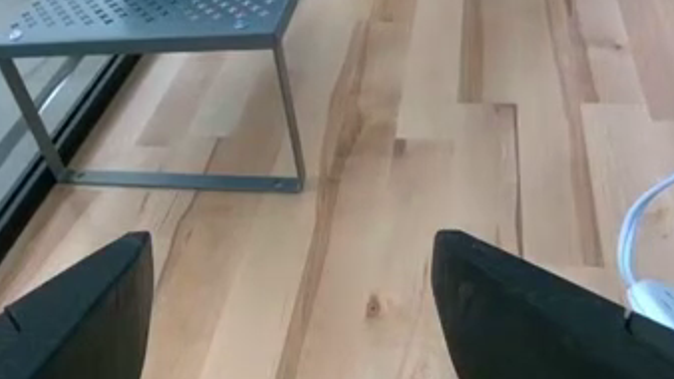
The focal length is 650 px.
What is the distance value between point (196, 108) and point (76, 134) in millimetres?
108

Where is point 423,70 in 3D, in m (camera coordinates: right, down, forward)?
(0.072, -0.102, 0.561)

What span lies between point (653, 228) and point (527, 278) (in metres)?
0.365

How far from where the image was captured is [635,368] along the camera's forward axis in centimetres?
6.9

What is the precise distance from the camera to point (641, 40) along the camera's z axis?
21.76 inches

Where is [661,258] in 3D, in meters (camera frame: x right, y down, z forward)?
(0.182, 0.038, 0.403)

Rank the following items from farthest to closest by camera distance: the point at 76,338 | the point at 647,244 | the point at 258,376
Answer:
the point at 647,244 > the point at 258,376 > the point at 76,338

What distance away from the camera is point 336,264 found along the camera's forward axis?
0.424 m

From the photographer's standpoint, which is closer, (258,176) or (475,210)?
(475,210)

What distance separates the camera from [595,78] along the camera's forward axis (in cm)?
52.6

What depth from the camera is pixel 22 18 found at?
17.29 inches

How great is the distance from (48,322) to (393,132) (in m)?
0.449

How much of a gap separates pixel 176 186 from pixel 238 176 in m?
0.049

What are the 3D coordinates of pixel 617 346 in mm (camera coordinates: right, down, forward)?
(29, 16, 73)

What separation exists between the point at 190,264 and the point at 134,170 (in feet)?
0.392

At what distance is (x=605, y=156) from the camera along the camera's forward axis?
0.465 metres

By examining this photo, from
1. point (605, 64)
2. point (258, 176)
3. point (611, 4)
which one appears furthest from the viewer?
point (611, 4)

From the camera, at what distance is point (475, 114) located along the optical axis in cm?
51.2

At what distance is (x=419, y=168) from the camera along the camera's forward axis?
47.7 cm

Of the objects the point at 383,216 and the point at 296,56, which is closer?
the point at 383,216

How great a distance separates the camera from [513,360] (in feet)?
0.289

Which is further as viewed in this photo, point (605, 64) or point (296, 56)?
point (296, 56)

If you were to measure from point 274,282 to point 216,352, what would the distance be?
59 millimetres
